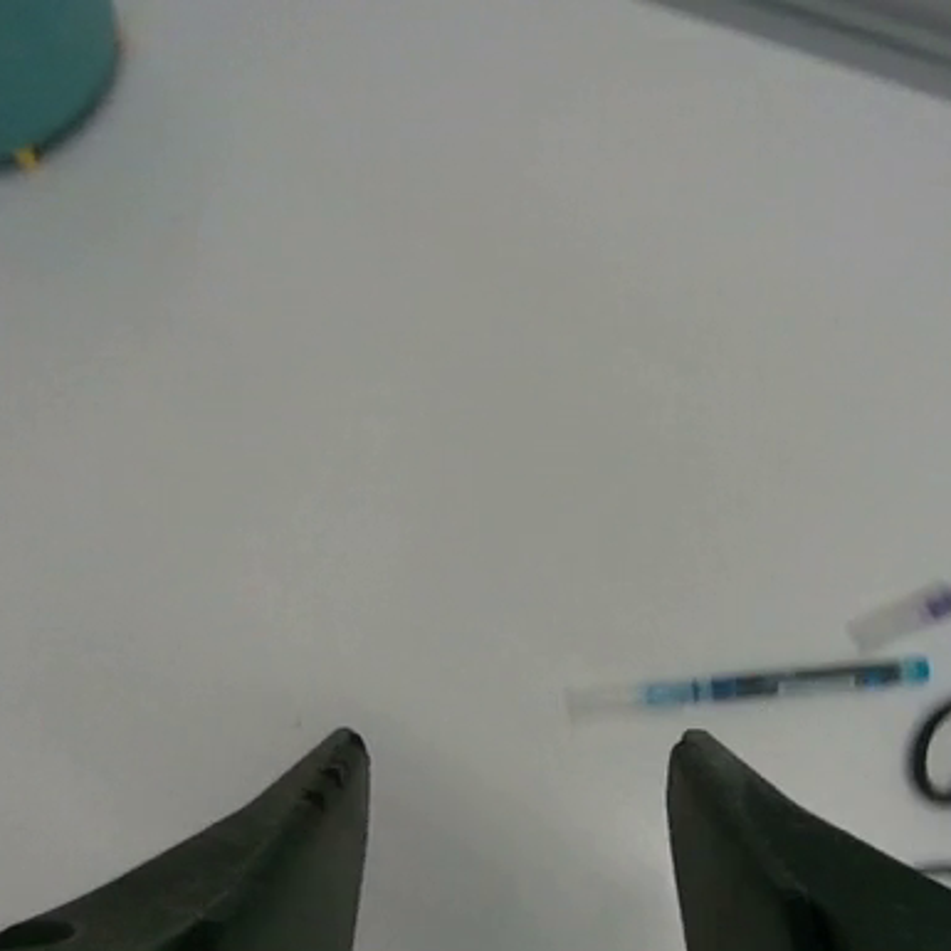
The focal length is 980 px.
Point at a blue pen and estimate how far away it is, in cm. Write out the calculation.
Position in the image: (846, 678)
Edges: (569, 702), (928, 669)
Apparent span = √((928 − 569)² + (702 − 669)²) = 361 px
True span ≈ 14.2 cm
Distance = focal length × true span ÷ apparent span = 980 × 14.2 ÷ 361 = 38.5 cm
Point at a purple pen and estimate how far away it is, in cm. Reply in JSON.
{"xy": [932, 603], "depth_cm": 38.8}
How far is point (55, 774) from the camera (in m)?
0.406
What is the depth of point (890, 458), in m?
0.410
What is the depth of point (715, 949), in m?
0.113
